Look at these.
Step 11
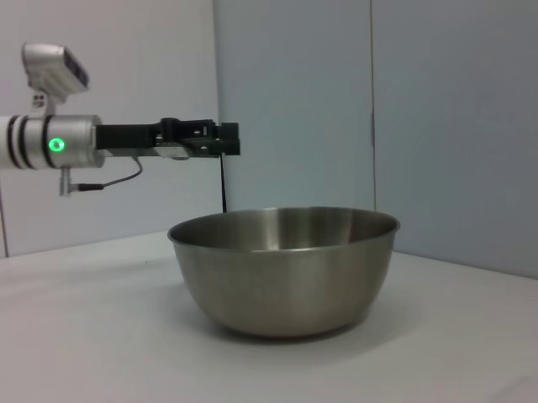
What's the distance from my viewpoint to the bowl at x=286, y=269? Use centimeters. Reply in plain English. From the viewpoint of this photo, the bowl at x=286, y=269 is 39.1 cm away.
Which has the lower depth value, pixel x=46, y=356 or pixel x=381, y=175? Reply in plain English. Depth-wise, of pixel x=46, y=356 and pixel x=381, y=175, the nearer is pixel x=46, y=356.
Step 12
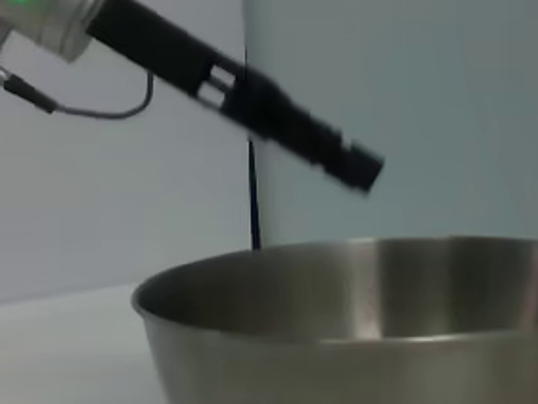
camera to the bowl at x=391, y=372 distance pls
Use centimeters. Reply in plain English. In camera coordinates, the bowl at x=391, y=372 has a depth of 39.6 cm.
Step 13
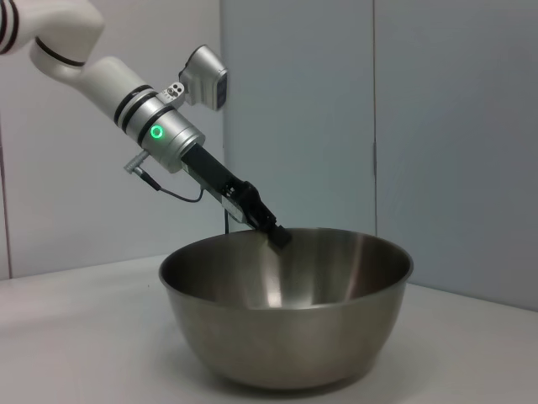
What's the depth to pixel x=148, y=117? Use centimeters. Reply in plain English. From the viewpoint of this photo, pixel x=148, y=117 is 51.8 cm away.
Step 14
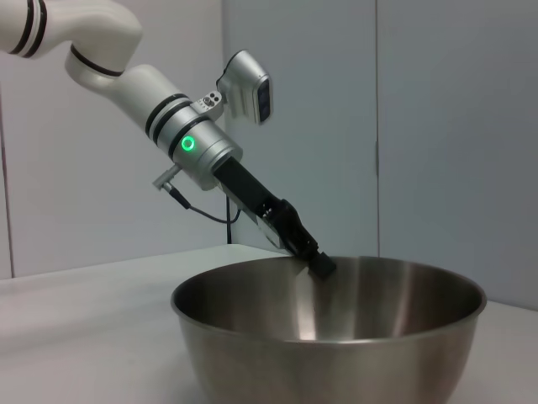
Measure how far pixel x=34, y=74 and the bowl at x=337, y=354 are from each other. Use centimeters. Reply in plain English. The distance of pixel x=34, y=74 from the bowl at x=337, y=354 is about 71.2 cm.
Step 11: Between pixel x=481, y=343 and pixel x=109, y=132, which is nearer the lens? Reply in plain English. Of pixel x=109, y=132 and pixel x=481, y=343, the camera is closer to pixel x=481, y=343.
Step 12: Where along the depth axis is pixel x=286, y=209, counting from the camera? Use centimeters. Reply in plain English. The picture puts pixel x=286, y=209 at a depth of 101.2 cm.
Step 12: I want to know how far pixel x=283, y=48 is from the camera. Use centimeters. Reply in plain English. The camera sees pixel x=283, y=48 at a depth of 97.6 cm.
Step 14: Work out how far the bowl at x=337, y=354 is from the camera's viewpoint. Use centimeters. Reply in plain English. The bowl at x=337, y=354 lies at roughly 26.1 cm from the camera.
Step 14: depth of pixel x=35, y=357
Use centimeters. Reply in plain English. The range from the camera to pixel x=35, y=357 is 47.9 cm.
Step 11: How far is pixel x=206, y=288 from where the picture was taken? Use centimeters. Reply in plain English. Along the camera's viewing axis, pixel x=206, y=288 is 42.5 cm out.
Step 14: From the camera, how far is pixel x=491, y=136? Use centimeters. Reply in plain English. The depth of pixel x=491, y=136 is 59.6 cm.
